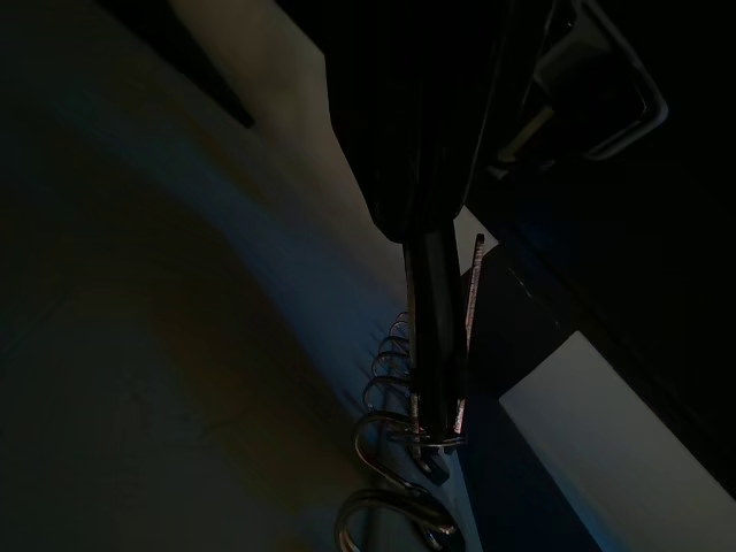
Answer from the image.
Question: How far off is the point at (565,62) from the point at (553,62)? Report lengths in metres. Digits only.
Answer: 0.006

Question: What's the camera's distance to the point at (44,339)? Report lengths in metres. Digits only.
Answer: 0.101

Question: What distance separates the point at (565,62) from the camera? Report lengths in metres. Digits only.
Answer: 0.243

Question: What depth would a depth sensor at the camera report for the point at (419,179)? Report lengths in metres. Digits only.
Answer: 0.076

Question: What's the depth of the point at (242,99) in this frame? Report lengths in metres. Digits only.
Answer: 0.844

